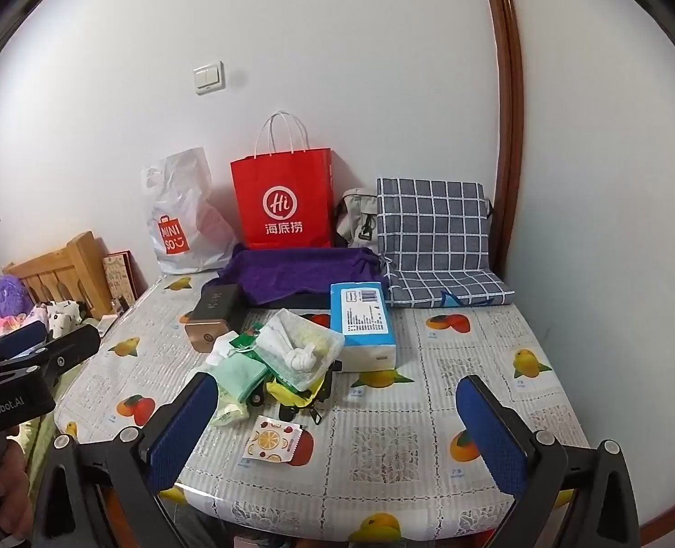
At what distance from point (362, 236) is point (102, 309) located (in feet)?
3.54

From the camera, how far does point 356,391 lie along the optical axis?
0.35 meters

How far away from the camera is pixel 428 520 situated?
0.626 feet

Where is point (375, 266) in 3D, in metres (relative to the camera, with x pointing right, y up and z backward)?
(0.085, 0.018, -0.614)

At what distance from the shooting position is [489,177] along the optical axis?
27.34 inches

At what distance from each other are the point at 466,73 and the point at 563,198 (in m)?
0.41

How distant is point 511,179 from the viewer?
0.65 metres

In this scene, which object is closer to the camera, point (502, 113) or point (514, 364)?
point (514, 364)

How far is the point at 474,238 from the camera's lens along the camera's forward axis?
23.70 inches

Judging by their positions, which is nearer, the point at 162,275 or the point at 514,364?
the point at 514,364

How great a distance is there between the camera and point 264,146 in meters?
0.69

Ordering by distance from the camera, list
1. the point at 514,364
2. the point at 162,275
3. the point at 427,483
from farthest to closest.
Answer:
1. the point at 162,275
2. the point at 514,364
3. the point at 427,483

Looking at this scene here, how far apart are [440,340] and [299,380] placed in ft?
0.82

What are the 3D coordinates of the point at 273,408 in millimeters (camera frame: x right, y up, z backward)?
(-86, -178, -338)

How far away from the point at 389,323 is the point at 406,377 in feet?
0.27

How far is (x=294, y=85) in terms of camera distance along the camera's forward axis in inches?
23.73

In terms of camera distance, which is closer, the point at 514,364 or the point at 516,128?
the point at 514,364

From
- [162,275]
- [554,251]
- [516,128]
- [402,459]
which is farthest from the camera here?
[162,275]

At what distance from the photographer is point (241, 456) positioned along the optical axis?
0.884ft

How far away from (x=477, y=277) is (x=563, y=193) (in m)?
0.29

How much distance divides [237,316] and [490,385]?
423 mm

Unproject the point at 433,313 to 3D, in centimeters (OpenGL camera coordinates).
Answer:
(17.9, -7.2, -49.8)

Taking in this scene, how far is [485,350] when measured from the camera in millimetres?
404
